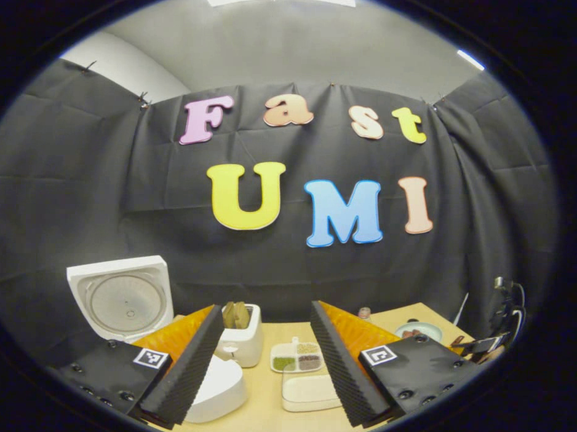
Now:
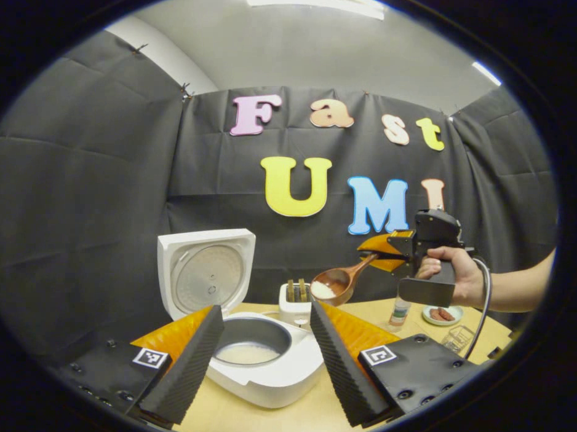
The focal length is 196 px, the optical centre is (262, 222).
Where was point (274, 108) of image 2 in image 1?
[226, 110]
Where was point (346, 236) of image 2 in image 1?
[306, 249]
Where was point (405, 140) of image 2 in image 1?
[377, 133]
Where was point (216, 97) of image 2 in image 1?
[170, 104]
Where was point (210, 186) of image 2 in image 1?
[160, 200]
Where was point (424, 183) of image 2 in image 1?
[402, 182]
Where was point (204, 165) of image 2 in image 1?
[155, 179]
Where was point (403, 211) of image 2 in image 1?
[376, 216]
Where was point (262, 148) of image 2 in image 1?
[212, 155]
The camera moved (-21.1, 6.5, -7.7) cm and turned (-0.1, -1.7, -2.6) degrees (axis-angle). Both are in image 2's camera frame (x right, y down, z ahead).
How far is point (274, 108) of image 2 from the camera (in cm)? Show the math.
Match in image 1: (226, 110)
Lens distortion: too large to triangulate
Estimated depth ≈ 98.3 cm
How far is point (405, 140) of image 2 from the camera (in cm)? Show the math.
Match in image 1: (377, 133)
Lens distortion: too large to triangulate
Estimated depth ≈ 84.5 cm
